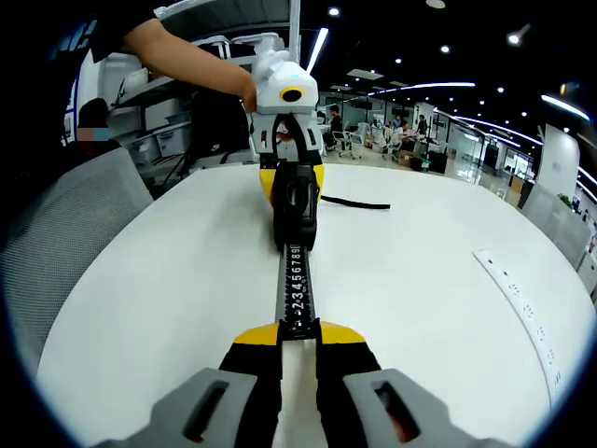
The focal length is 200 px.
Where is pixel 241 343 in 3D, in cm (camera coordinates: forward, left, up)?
(7.8, 2.8, -5.3)

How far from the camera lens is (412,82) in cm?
373.7

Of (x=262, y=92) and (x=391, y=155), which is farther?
(x=391, y=155)

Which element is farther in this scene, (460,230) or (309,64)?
(309,64)

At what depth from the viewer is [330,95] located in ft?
16.231

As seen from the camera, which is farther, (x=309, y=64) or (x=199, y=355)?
(x=309, y=64)

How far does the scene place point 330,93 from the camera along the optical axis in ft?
16.149

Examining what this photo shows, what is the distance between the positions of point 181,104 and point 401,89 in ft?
20.123

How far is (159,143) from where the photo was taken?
3.620 ft

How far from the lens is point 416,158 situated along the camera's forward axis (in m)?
3.758

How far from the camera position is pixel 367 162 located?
3906mm

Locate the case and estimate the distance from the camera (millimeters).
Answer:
(296, 208), 182 millimeters

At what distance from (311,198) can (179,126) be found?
141.7 cm

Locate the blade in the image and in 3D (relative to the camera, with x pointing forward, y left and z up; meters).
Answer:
(296,284), at (0.154, 0.005, -0.043)

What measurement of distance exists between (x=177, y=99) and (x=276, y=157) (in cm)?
167.6

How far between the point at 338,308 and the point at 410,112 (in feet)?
21.907

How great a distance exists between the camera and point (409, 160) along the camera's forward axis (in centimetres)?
384.5

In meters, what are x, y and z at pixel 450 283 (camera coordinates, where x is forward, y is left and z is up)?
(0.167, -0.163, -0.058)

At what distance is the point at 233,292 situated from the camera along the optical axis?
163 mm
